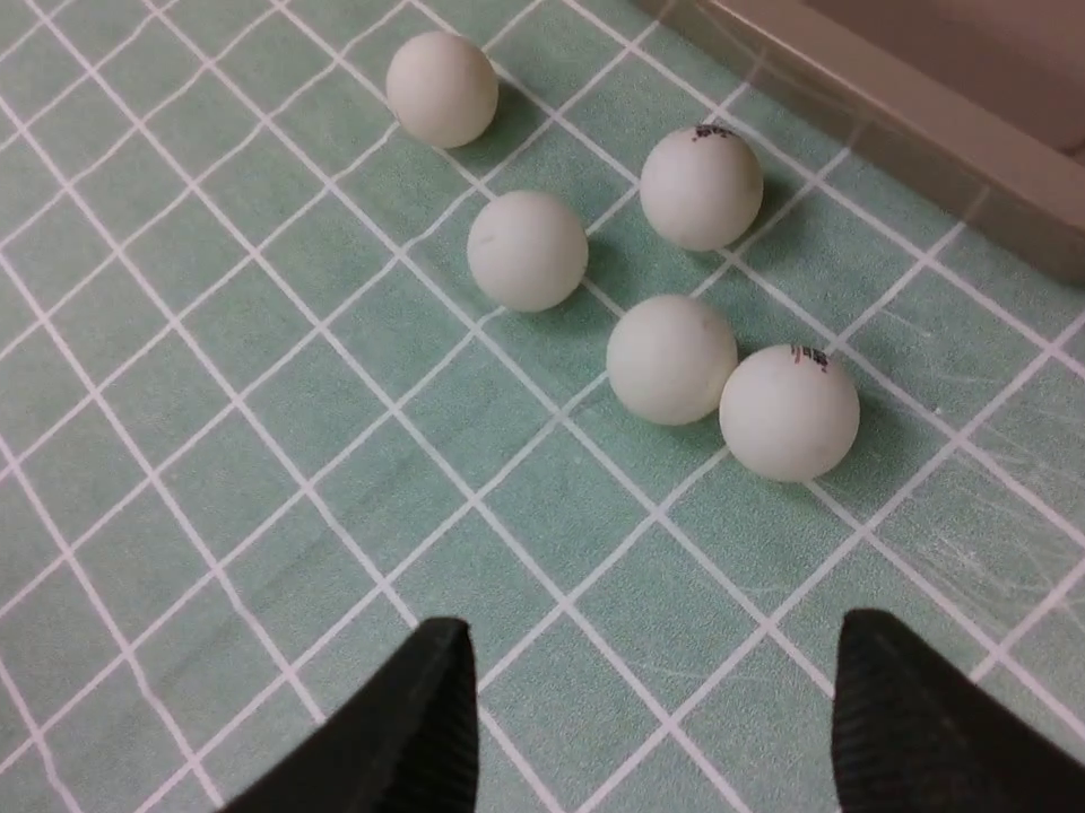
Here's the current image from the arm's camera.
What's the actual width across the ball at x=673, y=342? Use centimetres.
4 centimetres.
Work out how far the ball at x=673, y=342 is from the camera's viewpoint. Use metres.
0.30 metres.
